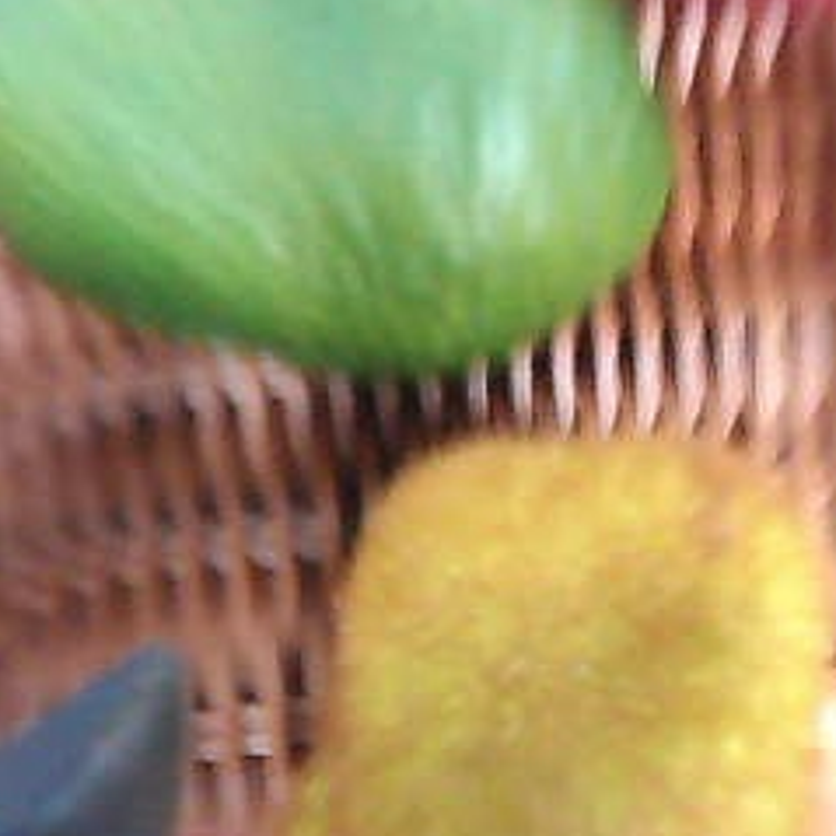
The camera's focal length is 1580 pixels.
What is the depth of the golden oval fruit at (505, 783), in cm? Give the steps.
Physical size ~ 4.9 cm
Edge pixels: (301, 773), (818, 800)
Apparent size = sqrt((818 - 301)**2 + (800 - 773)**2) = 518 px
Distance = focal length * physical size / apparent size = 1580 * 4.9 / 518 = 14.9 cm
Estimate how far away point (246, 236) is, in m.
0.153
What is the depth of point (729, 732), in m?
0.142
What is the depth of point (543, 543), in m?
0.144
